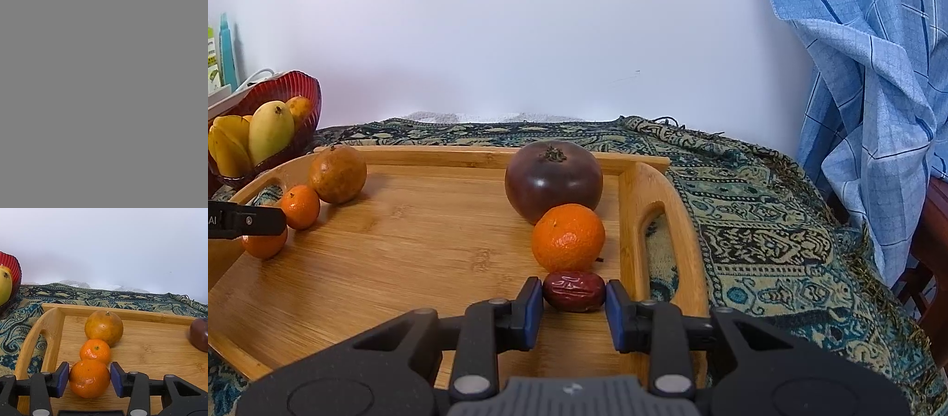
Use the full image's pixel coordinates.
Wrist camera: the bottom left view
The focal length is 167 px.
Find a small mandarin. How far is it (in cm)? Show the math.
Pixel: (95, 352)
Opposite edges: (81, 347), (111, 354)
Size in the image = sqrt((111 - 81)^2 + (354 - 347)^2) = 31 px
Physical size: about 3.6 cm
Distance = focal length * physical size / size in the image = 167 * 3.6 / 31 = 19.4 cm
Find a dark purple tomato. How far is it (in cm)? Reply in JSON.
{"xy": [205, 334], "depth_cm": 22.6}
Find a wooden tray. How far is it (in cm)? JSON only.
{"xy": [154, 354], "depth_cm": 23.0}
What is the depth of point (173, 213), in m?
0.391
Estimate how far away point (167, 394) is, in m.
0.078
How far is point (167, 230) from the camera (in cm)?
42.7
